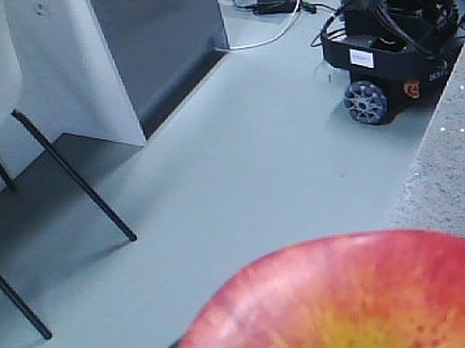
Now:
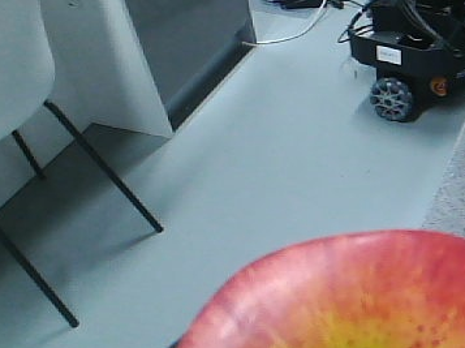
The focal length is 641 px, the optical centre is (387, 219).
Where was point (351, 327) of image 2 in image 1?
moved
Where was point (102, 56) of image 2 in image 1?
[71, 65]
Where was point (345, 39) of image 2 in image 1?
[318, 43]
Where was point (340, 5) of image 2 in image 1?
[313, 10]
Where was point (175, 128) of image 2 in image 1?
[147, 136]
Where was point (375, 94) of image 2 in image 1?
[349, 98]
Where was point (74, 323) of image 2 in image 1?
[48, 336]
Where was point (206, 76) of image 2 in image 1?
[179, 83]
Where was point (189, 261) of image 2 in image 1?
[164, 269]
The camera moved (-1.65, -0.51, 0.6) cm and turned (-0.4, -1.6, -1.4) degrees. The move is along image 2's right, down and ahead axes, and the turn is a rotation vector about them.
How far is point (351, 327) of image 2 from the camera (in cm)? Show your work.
Match in image 1: it moved, so can't triangulate
Depth ≈ 8.8 cm
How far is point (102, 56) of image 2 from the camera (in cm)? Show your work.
Match in image 1: (71, 65)
Lens distortion: small
With the camera's turn undone = (71, 65) rotated by (0.4, 1.6, 1.4) degrees = (96, 55)
Shift in x = 96 - 102 = -6 px, too small to triangulate
Depth ≈ 202.7 cm
